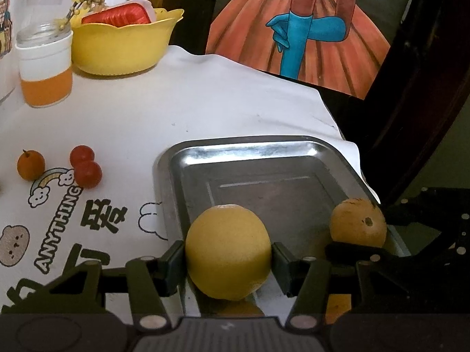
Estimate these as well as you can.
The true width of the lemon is 5 centimetres.
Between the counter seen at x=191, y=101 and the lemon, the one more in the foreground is the lemon.
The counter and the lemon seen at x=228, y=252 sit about 27 centimetres from each other.
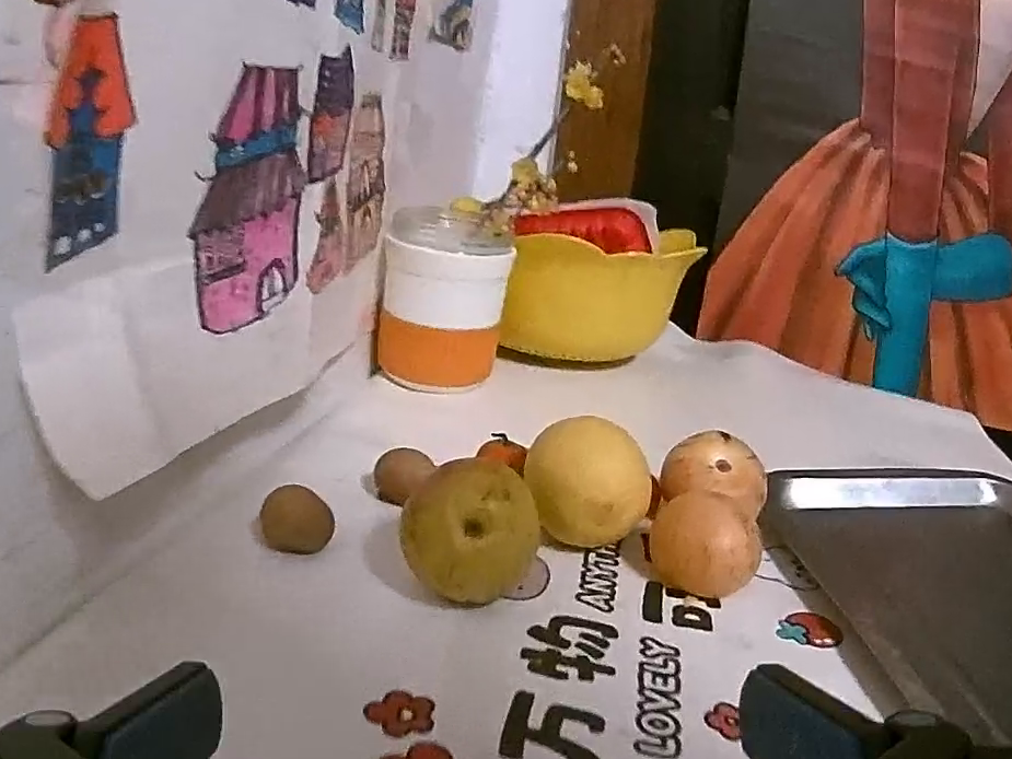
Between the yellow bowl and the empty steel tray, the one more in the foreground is the empty steel tray.
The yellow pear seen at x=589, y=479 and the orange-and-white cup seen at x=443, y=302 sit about 21 centimetres from each other.
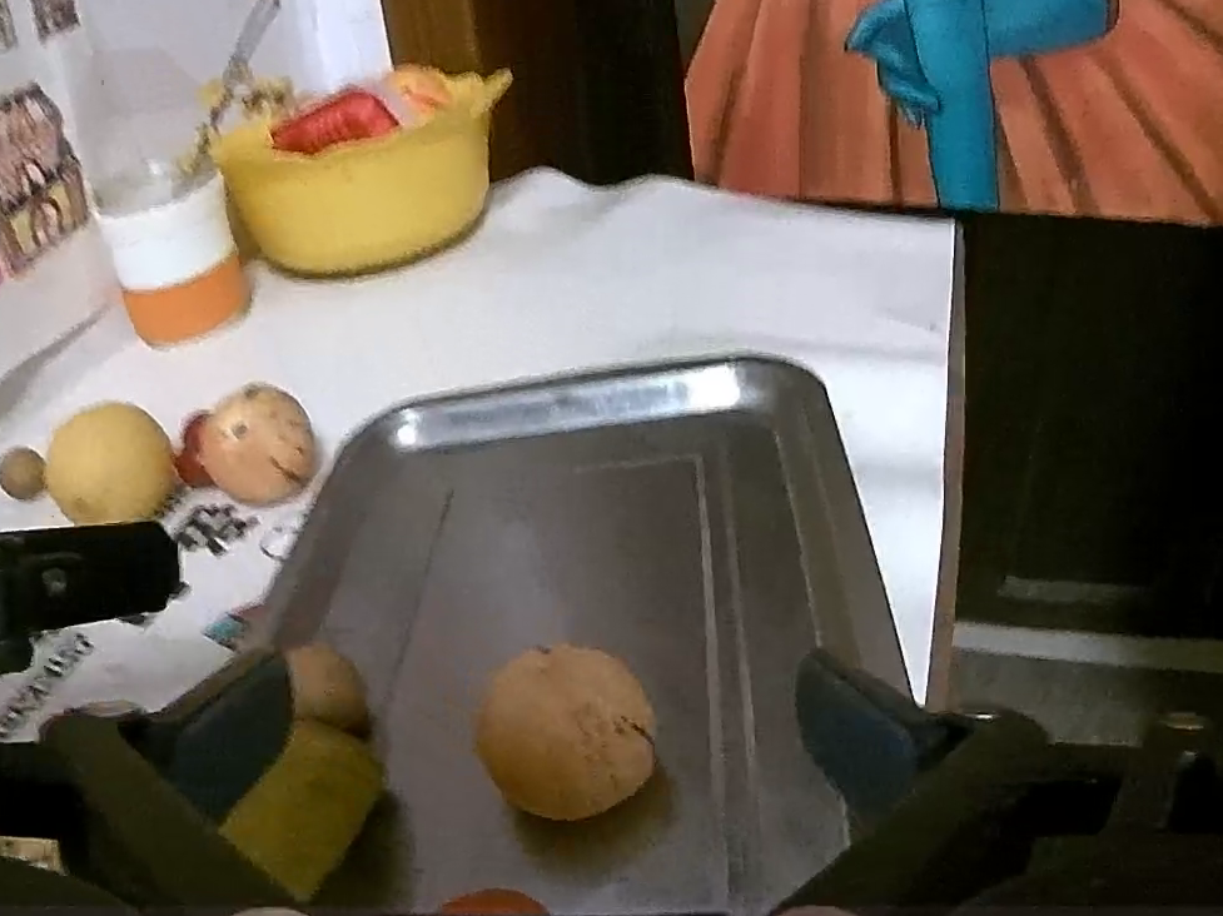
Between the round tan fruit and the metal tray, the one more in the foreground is the round tan fruit.
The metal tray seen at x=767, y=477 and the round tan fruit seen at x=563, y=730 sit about 16 centimetres from each other.
